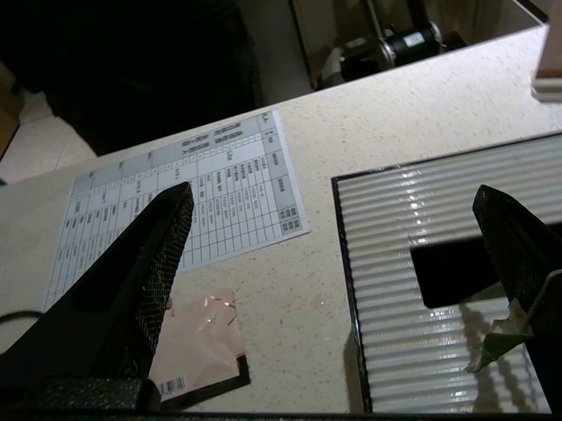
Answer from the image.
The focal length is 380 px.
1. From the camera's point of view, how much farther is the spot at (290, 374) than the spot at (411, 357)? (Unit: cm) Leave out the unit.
15.3
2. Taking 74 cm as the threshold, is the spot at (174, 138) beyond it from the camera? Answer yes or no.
No.
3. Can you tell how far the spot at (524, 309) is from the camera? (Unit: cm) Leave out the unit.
9.1
